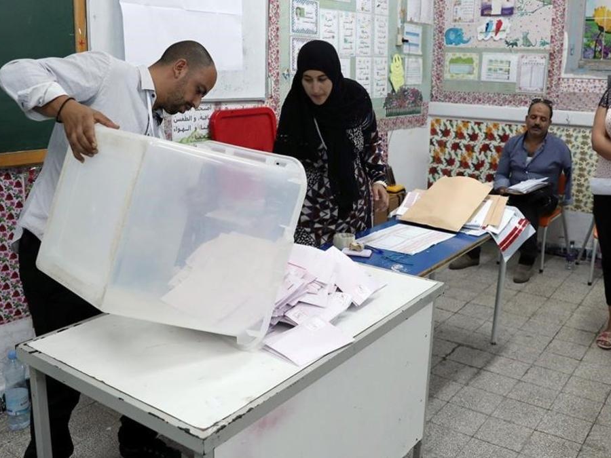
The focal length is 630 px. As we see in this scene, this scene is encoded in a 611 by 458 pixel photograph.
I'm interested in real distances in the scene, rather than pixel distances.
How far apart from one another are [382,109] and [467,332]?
1.88m

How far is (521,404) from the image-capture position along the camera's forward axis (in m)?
2.63

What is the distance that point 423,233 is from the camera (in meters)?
2.71

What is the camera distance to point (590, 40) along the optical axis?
4.36 m

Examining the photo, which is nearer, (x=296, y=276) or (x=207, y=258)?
(x=207, y=258)

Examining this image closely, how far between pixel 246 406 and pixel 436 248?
1466 millimetres

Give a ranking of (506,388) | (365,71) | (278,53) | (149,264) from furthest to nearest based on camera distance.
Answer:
(365,71)
(278,53)
(506,388)
(149,264)

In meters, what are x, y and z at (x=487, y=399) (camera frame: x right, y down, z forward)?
(0.77, 0.73, 2.67)

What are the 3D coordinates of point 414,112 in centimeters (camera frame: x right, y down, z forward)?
(86, -91, 494)

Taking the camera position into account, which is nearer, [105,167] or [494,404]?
[105,167]

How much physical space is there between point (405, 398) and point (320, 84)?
1320 mm

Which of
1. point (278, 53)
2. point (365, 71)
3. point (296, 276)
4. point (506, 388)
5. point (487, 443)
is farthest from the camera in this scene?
point (365, 71)

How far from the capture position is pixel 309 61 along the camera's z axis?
2529mm

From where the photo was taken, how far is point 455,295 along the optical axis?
3.90 metres

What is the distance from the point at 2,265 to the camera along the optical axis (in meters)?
2.43

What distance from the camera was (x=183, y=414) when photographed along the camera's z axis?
1179mm

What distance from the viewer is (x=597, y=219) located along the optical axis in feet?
9.87

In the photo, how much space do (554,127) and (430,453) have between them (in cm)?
310

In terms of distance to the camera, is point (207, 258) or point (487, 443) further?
point (487, 443)

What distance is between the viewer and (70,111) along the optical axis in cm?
136

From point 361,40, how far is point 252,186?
3.18 m

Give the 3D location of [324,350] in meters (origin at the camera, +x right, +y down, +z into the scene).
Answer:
(0.04, 0.28, 1.44)

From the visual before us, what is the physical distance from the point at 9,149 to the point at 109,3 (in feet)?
2.44
